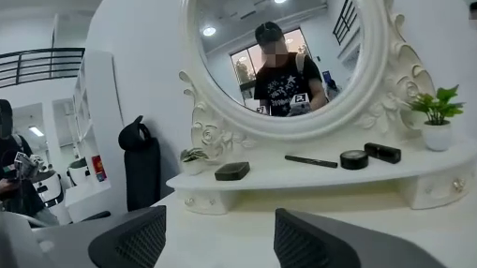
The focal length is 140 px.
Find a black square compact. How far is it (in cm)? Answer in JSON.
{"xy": [233, 171], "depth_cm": 29.5}
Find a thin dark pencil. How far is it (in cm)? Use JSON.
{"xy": [310, 161], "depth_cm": 25.6}
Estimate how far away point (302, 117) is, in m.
0.277
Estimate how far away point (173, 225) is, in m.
0.323
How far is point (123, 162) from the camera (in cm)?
98.6
